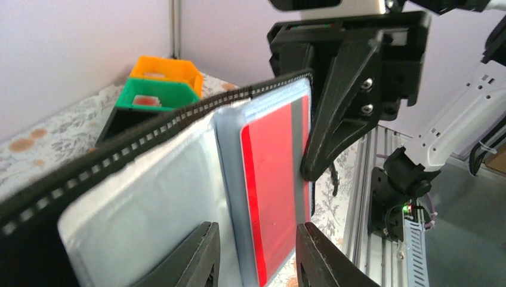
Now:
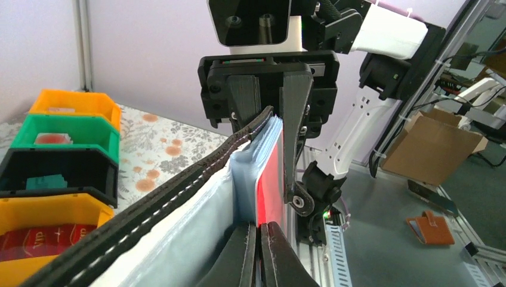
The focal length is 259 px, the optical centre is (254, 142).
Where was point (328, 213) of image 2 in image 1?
[409, 207]
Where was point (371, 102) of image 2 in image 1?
[497, 82]
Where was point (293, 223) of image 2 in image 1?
[366, 212]
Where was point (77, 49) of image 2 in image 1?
[169, 19]
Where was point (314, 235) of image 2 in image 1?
[389, 229]
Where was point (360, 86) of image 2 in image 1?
[483, 62]
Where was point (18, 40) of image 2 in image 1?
[124, 10]
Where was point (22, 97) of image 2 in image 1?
[125, 63]
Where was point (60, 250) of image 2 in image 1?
hidden
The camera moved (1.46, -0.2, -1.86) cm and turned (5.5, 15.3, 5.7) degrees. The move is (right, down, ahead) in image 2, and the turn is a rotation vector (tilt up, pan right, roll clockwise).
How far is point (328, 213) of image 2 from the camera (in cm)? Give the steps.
Match in image 1: (409, 207)
Lens distortion: small
Without the rotation = (409, 207) rotated by (-5.5, -15.3, -5.7) degrees = (335, 214)
Shift in x = 335 - 328 = 7 px, too small to triangulate
Depth by eye ≈ 67.0 cm
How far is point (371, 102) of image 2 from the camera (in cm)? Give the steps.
Match in image 1: (497, 82)
Lens distortion: small
Without the rotation = (497, 82) rotated by (-5.5, -15.3, -5.7) degrees = (384, 100)
Shift in x = 384 - 371 = 13 px
Pixels from centre = 384 - 254 = 130 px
Depth = (focal length × move right - pixels from centre × move ahead) / shift = (259 × 1.46 - 130 × (-1.86)) / 13 = (378.14 - (-241.8)) / 13 = 619.94 / 13 = 47.7 cm
